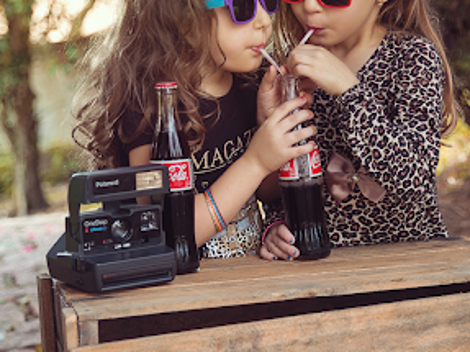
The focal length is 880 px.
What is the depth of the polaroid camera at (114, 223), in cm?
186.2
